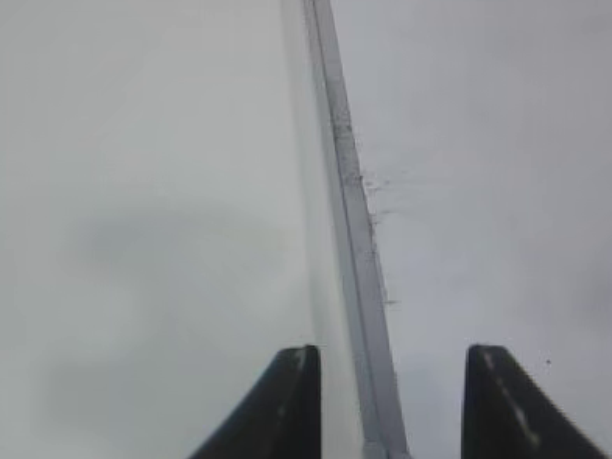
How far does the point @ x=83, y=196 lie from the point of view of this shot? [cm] 41.7
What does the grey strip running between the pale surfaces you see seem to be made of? Possibly metal or plastic; it's hard to tell.
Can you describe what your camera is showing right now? I see two dark gripper fingers at the bottom of the view, in front of pale, whitish surfaces divided by a scuffed grey strip.
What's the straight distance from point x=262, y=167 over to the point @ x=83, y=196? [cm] 9.4
